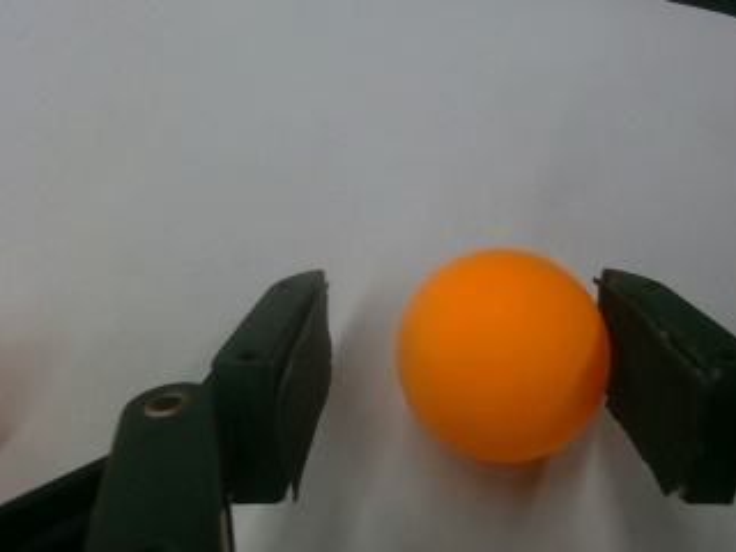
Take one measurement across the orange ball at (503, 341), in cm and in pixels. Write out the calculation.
True size ~ 3.7 cm
Edges: (503, 251), (503, 461)
Size in the image = 461 - 251 = 210 px
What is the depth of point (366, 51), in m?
0.19
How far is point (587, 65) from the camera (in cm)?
19.3
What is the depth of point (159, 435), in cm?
5.9
